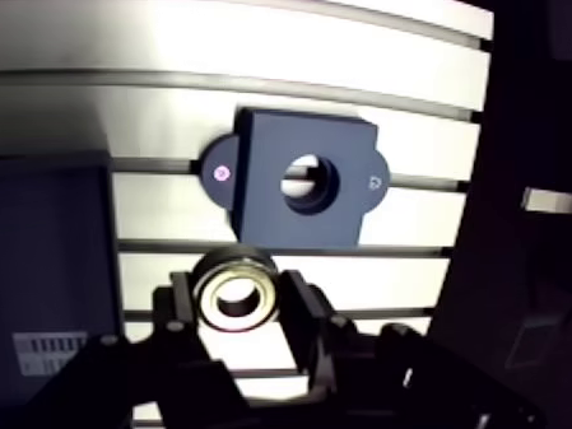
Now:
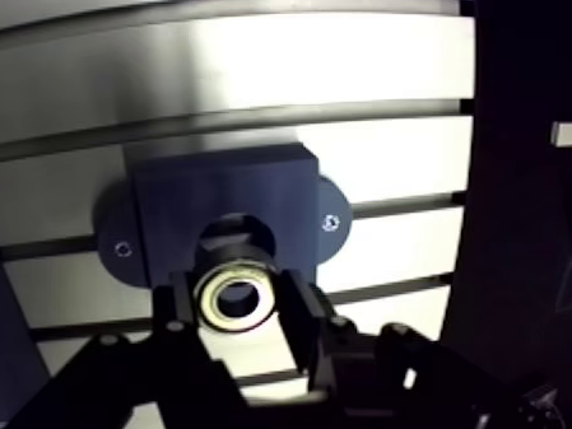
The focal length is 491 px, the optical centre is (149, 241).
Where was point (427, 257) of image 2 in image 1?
[434, 231]
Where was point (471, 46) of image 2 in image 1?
[485, 73]
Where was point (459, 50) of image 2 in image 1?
[475, 74]
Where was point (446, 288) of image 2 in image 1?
[446, 260]
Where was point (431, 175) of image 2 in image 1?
[446, 163]
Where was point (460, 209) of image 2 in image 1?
[463, 197]
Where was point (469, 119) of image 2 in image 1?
[477, 126]
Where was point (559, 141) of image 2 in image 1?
[529, 206]
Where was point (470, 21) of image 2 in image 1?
[487, 54]
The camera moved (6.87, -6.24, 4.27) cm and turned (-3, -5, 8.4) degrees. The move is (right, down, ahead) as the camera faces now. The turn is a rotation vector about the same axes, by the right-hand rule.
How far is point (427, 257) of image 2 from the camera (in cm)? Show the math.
Same point in image 1: (434, 231)
Lens distortion: too large to triangulate
Depth ≈ 23.6 cm
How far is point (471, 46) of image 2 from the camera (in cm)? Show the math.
Same point in image 1: (485, 73)
Lens distortion: too large to triangulate
Depth ≈ 18.5 cm
